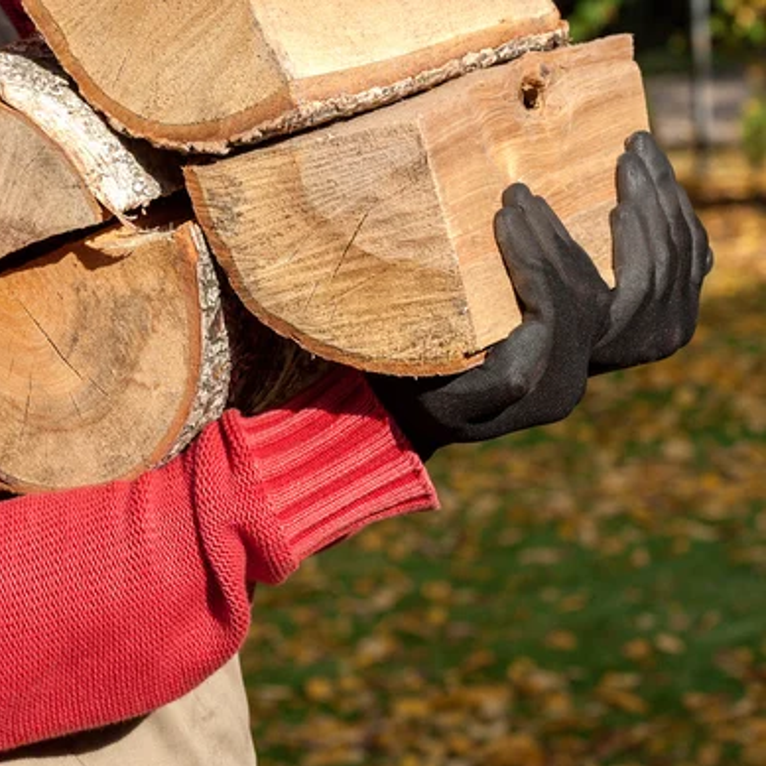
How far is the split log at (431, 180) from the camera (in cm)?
165.8
